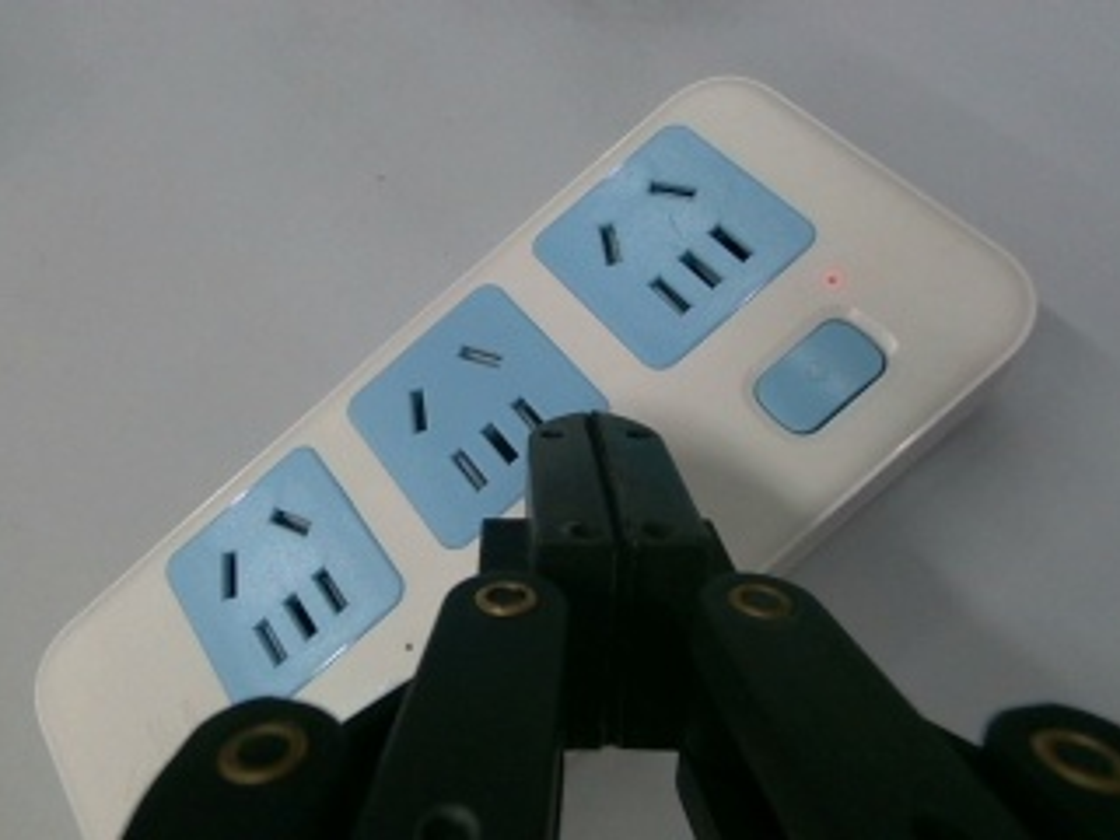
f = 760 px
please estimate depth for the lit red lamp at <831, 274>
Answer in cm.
Relative to the camera, the lit red lamp at <831, 274> sits at a depth of 11.4 cm.
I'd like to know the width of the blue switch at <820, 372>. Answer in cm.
The breadth of the blue switch at <820, 372> is about 1.1 cm.
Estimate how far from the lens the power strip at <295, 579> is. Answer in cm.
Along the camera's viewing axis, the power strip at <295, 579> is 12.3 cm out.
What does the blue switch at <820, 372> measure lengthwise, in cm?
The object referred to as the blue switch at <820, 372> is roughly 1.8 cm long.
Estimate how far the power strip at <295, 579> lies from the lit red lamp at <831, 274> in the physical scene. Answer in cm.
Taking depth into account, the lit red lamp at <831, 274> and the power strip at <295, 579> are 9.6 cm apart.
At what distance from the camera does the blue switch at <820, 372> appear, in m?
The camera is separated from the blue switch at <820, 372> by 0.110 m.
